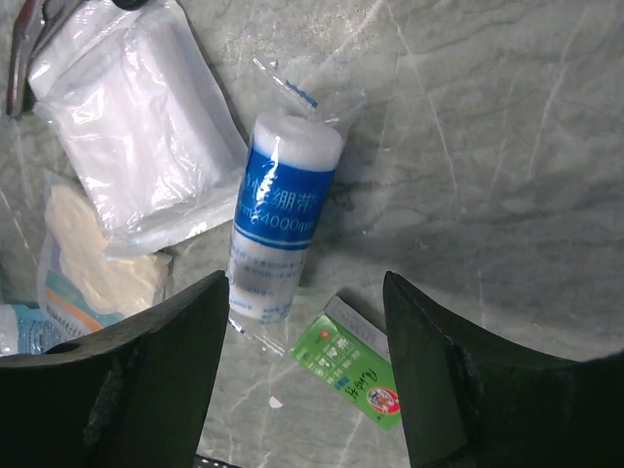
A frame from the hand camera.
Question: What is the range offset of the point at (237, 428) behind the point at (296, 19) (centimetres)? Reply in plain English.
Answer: Seen from the camera, the point at (237, 428) lies further off than the point at (296, 19) by about 11.7 centimetres.

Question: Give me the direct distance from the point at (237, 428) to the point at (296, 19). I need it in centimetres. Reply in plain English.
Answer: distance from the point at (237, 428) to the point at (296, 19) is roughly 23.8 centimetres

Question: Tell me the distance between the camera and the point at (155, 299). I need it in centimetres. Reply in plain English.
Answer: The camera is separated from the point at (155, 299) by 21.6 centimetres.

